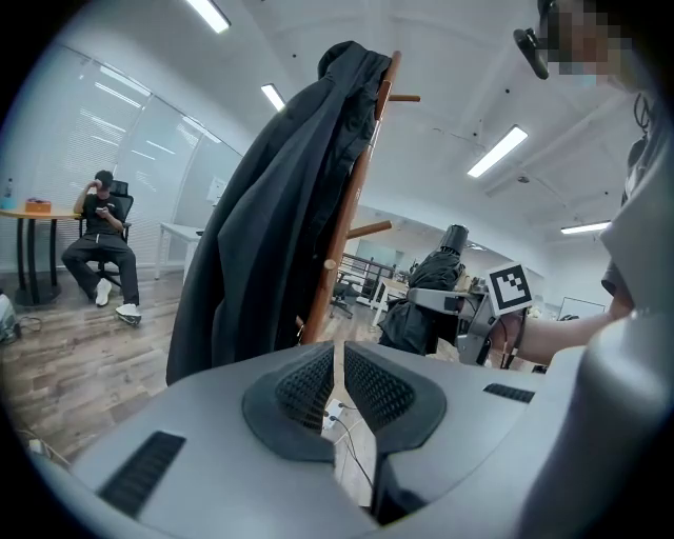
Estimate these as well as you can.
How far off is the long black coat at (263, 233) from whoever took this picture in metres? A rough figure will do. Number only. 0.19
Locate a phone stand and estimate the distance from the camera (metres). not in the image
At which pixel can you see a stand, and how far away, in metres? (345, 221), 0.30 m
